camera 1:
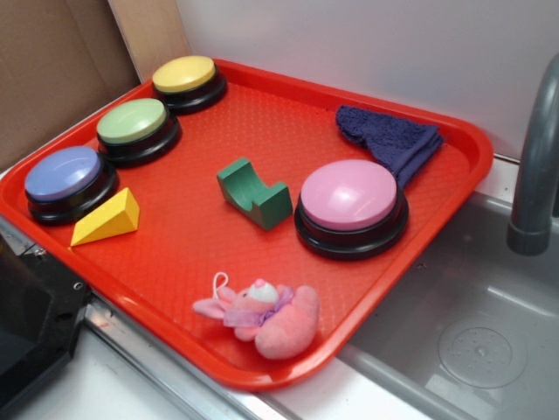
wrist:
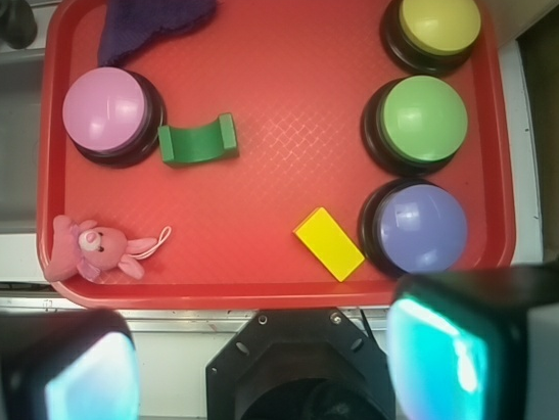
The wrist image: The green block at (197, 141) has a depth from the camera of 27.6 cm.
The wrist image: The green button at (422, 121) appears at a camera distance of 26.6 cm.
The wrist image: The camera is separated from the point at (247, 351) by 27.4 cm.
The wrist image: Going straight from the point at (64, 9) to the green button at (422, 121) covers 33.4 cm.
